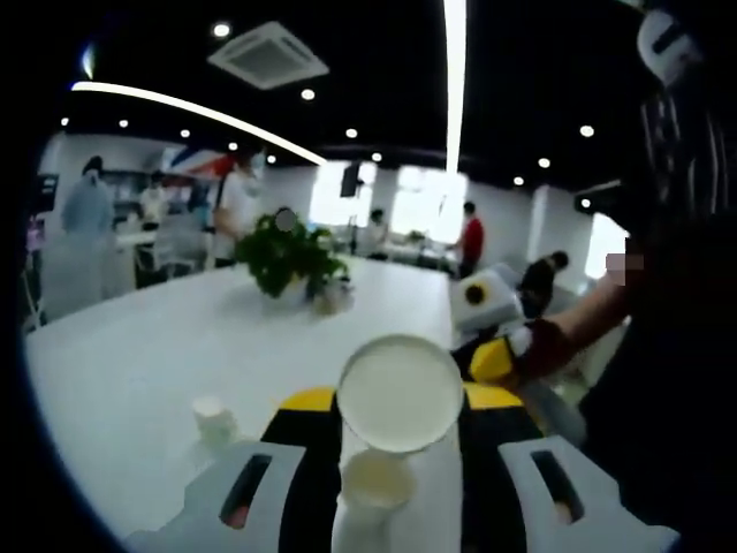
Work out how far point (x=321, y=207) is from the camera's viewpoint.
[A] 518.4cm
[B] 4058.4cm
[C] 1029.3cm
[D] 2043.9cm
A
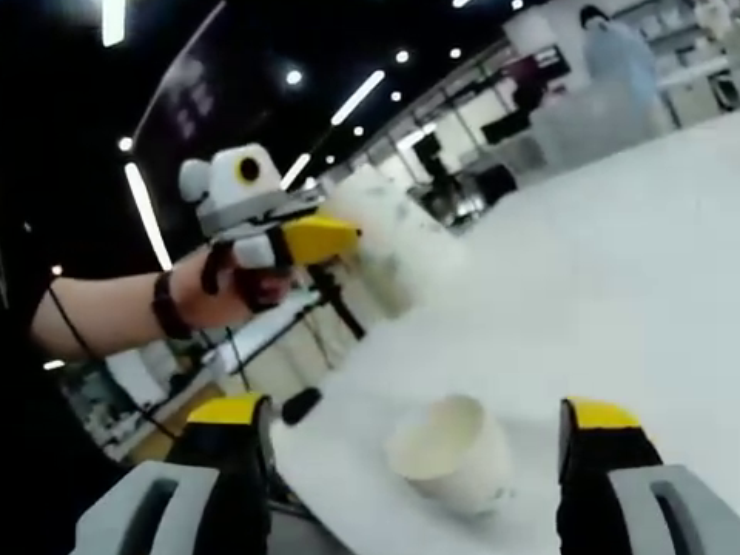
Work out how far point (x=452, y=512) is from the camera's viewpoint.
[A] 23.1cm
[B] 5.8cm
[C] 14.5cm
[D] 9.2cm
A
